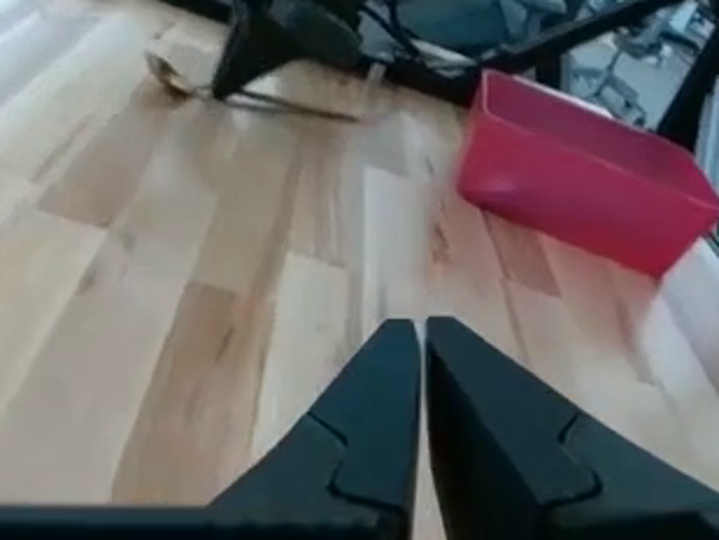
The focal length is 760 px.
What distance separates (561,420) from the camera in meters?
0.074

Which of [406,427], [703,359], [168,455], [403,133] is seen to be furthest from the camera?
[403,133]

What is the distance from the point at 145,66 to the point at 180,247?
0.750 ft

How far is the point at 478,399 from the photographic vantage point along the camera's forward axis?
80 mm

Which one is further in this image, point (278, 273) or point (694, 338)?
point (694, 338)

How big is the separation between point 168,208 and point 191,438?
15.8cm

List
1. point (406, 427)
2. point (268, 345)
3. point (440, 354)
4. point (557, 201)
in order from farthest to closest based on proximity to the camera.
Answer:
point (557, 201) > point (268, 345) > point (440, 354) > point (406, 427)

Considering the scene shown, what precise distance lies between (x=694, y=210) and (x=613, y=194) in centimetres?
5.6

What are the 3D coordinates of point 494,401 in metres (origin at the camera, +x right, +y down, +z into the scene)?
(0.014, 0.013, 0.079)

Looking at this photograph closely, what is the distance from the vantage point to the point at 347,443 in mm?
68

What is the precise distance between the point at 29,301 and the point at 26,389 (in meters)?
0.050

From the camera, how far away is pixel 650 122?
753 mm

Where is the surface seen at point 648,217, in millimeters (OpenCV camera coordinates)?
(202, -37, 525)

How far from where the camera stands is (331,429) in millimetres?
71

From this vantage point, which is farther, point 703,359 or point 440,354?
point 703,359

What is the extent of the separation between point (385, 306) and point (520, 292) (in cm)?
10.5

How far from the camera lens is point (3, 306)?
30.7 cm

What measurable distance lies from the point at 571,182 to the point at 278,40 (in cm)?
22.6

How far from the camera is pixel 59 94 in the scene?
46.6 centimetres

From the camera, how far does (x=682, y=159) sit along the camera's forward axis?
598mm

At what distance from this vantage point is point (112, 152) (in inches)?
17.07

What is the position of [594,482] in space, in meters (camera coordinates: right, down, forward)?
(0.019, 0.017, 0.062)

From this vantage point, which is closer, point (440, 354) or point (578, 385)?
point (440, 354)
